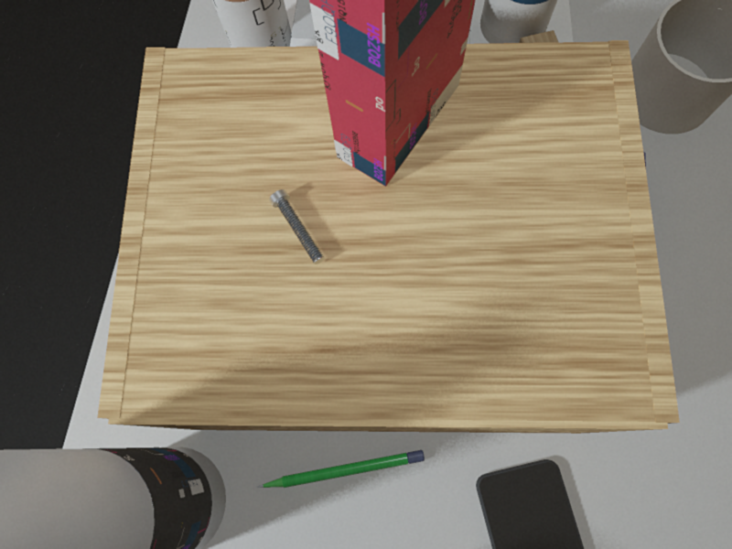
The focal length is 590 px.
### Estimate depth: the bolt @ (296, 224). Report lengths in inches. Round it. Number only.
14

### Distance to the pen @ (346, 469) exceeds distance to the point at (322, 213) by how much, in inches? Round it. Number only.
4

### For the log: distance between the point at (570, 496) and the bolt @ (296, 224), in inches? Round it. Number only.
12

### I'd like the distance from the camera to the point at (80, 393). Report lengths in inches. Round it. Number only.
20

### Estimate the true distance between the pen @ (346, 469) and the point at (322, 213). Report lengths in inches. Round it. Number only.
9

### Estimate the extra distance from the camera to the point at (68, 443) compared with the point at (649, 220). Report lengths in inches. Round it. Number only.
5

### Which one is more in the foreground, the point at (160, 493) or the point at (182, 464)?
point at (160, 493)

